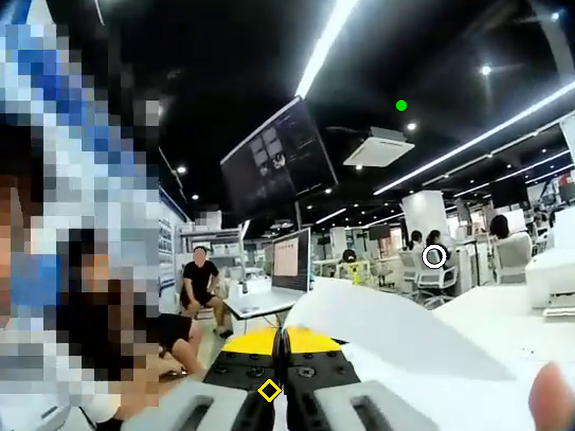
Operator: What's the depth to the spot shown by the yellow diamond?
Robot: about 0.06 m
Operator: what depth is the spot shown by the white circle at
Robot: about 2.54 m
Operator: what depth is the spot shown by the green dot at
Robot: about 2.49 m
